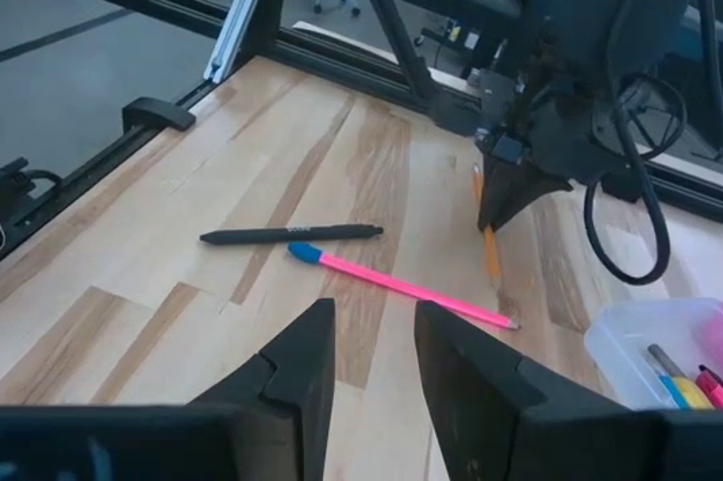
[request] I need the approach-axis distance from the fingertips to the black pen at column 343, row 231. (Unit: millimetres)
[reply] 234 mm
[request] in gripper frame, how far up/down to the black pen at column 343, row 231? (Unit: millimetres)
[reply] down 60 mm
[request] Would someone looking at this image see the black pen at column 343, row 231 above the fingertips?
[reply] yes
